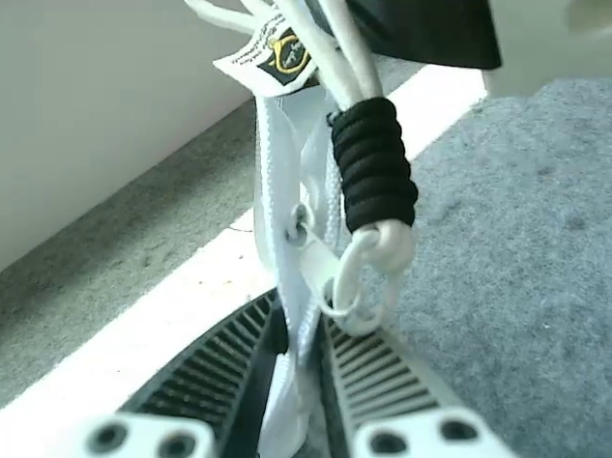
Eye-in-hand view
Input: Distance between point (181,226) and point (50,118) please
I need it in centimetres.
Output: 16.7 centimetres
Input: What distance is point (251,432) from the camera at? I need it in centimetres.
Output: 9.7 centimetres
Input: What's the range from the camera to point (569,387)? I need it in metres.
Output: 0.235 metres
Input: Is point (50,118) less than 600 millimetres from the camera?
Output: Yes
